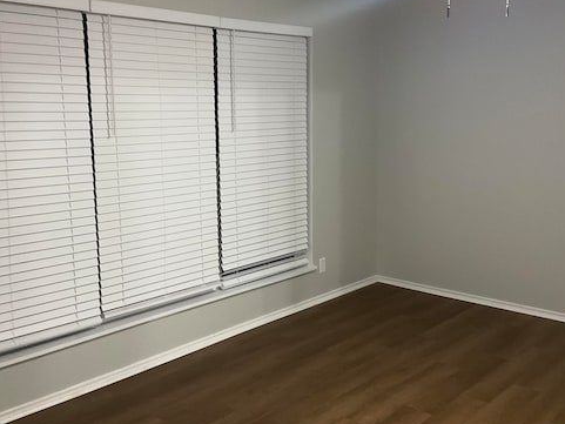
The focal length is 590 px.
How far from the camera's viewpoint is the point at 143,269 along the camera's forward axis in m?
3.34

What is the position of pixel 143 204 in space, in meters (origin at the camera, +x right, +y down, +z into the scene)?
(-0.78, -0.04, 3.29)

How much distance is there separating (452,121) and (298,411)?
2.59 metres

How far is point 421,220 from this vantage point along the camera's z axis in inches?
190

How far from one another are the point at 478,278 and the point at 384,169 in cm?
115

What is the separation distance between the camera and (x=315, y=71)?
14.0 feet

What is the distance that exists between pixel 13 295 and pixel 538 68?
11.6ft

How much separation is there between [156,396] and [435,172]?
2.75 metres

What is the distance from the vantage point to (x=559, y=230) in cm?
411

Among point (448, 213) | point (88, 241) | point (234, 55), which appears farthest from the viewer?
point (448, 213)

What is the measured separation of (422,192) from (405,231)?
1.21 feet

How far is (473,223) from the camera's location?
178 inches

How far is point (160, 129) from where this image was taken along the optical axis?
3.32 metres

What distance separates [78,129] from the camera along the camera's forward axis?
2.95 meters

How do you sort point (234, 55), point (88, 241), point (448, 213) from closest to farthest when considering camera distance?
point (88, 241) → point (234, 55) → point (448, 213)

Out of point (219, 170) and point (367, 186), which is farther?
point (367, 186)

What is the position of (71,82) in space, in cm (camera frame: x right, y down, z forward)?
(-106, -65, 291)

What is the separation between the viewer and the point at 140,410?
9.71 ft

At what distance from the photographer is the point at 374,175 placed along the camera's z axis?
499cm

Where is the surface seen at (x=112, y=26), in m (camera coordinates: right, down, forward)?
(-0.89, -0.97, 3.04)

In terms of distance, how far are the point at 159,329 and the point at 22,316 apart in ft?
2.80

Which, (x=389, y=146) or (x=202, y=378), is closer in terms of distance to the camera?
(x=202, y=378)

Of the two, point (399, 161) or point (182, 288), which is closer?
point (182, 288)
